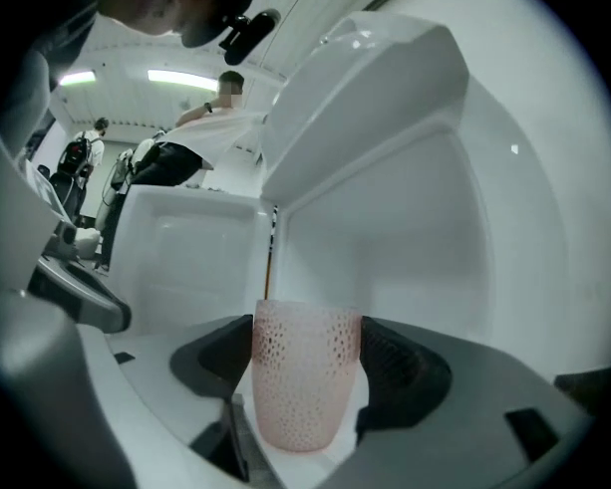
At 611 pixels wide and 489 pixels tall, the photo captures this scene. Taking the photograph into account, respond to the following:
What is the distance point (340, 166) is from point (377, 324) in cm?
14.1

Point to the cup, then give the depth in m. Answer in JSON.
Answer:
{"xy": [303, 376], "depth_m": 0.069}

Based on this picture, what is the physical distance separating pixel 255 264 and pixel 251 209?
9.3 cm

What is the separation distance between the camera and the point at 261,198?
0.25m

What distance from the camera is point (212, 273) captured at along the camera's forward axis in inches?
9.60

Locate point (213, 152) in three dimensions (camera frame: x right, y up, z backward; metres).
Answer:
(-0.565, 0.557, -0.758)

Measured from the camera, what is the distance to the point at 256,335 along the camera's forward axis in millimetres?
81

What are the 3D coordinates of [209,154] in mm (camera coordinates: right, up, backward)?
(-580, 536, -743)

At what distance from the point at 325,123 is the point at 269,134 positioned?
92mm

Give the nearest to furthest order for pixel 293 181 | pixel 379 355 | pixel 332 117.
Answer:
pixel 379 355
pixel 332 117
pixel 293 181

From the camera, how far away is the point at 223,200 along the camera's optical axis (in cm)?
23.8

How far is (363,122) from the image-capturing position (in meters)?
0.10

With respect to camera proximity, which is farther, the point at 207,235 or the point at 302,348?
the point at 207,235

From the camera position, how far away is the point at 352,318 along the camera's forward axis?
0.08m

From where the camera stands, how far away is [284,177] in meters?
0.19

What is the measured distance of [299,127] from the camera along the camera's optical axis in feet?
0.41

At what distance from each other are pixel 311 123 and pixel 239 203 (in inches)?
7.15

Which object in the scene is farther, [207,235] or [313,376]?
[207,235]
